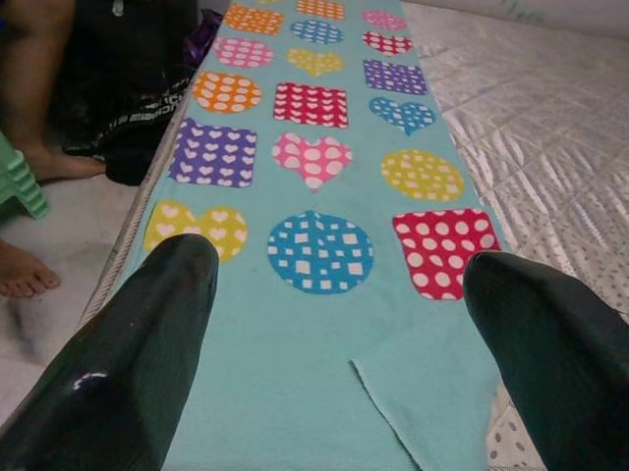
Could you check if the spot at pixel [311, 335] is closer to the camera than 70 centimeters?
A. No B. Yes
B
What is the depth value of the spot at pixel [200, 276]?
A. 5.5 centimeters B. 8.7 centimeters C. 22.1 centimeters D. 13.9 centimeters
B
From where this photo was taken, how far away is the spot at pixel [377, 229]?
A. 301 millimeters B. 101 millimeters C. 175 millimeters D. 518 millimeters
D
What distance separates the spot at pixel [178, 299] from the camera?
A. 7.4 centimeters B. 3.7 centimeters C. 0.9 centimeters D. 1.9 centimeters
A
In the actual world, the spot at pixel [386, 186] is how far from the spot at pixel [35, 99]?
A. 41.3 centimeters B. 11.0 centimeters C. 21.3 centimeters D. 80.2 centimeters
D
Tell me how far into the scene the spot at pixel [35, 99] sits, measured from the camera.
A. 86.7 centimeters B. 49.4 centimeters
A
